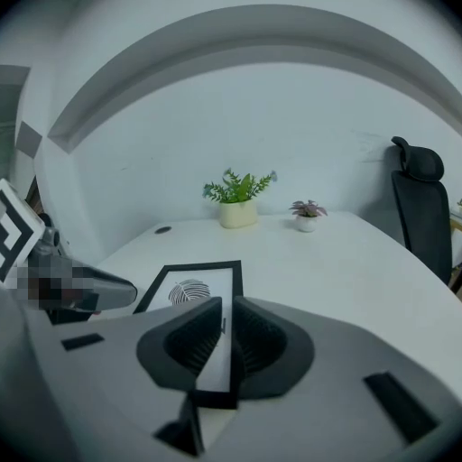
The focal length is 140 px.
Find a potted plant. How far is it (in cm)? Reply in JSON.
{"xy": [237, 210], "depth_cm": 40.6}
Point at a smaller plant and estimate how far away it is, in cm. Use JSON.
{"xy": [309, 210], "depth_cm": 30.5}
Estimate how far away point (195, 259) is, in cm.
29.4
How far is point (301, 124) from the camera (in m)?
0.363
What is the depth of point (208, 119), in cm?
40.7
